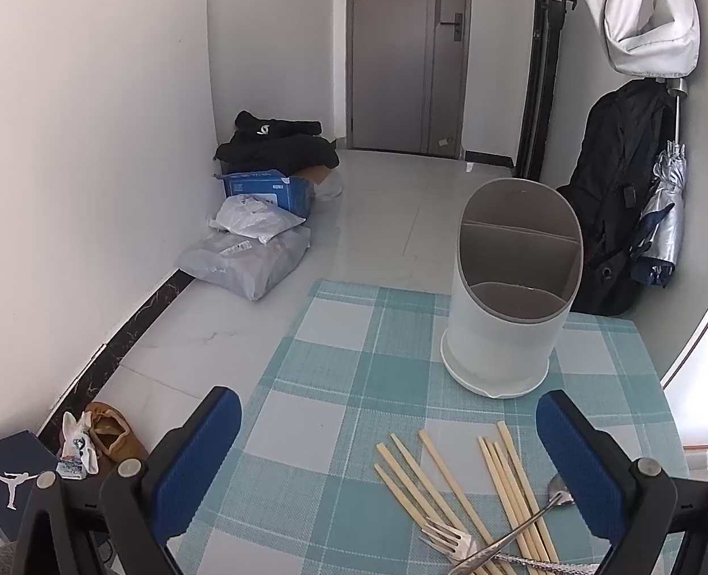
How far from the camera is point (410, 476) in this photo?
0.825 ft

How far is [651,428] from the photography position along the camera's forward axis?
0.244 m

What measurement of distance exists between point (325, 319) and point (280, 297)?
75.6 cm

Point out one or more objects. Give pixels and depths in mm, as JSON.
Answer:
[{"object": "metal fork", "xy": [444, 536], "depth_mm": 204}, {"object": "blue box", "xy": [267, 192], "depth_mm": 1322}, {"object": "checked tablecloth", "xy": [341, 362], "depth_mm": 354}, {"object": "white utensil holder", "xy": [506, 300], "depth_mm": 261}, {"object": "black backpack", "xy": [614, 203], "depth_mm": 424}]

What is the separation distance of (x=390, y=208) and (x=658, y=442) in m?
1.558

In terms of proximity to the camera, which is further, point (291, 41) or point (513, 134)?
point (513, 134)

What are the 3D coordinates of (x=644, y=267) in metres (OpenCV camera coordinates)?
(0.437, -0.034, 0.397)

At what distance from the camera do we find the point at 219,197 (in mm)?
1305

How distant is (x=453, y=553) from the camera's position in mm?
193

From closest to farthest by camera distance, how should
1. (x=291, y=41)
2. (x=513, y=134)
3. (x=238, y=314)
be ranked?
(x=238, y=314)
(x=291, y=41)
(x=513, y=134)

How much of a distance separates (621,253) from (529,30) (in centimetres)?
214.9

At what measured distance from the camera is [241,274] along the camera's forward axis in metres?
1.067

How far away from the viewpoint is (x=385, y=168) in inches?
86.31

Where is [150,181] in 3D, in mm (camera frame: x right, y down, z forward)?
(-652, -334, 946)

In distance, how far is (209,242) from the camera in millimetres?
1188

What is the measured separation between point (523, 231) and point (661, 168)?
1.138 ft

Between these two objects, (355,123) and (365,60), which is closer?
(365,60)

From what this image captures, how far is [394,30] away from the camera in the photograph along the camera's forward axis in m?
1.948
